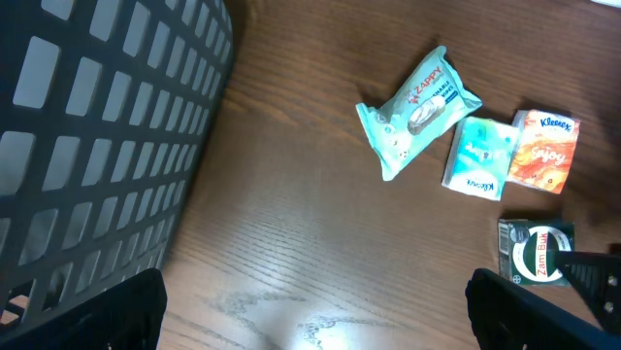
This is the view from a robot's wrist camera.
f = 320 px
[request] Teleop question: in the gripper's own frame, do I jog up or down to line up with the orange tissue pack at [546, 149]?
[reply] It's down in the gripper's frame.
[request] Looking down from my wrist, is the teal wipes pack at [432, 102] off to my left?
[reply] No.
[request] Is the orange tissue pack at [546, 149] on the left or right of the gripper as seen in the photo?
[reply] I'd say right.
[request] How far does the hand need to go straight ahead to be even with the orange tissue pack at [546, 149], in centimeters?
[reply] That'd be 20.9 centimeters.
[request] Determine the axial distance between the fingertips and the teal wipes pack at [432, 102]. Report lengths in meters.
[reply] The teal wipes pack at [432, 102]: 0.226 meters.
